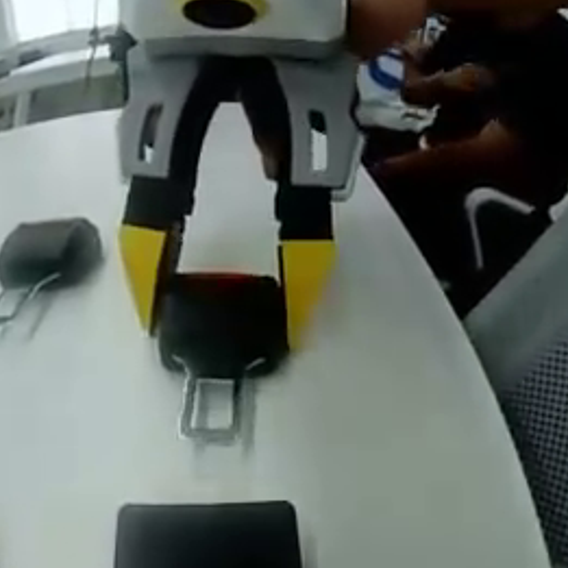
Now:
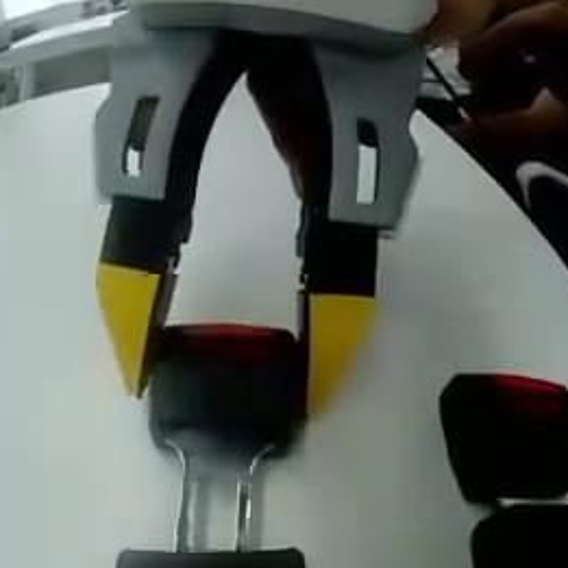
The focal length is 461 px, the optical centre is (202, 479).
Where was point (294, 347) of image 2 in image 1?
moved
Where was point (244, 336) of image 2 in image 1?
moved
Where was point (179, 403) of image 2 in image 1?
moved
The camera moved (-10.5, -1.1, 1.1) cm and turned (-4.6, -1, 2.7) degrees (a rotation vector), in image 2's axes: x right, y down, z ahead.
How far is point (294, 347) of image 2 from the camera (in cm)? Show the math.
In image 1: it moved, so can't triangulate
Depth by eye ≈ 15.1 cm
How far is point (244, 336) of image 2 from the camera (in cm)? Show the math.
In image 1: it moved, so can't triangulate
Depth by eye ≈ 15.1 cm
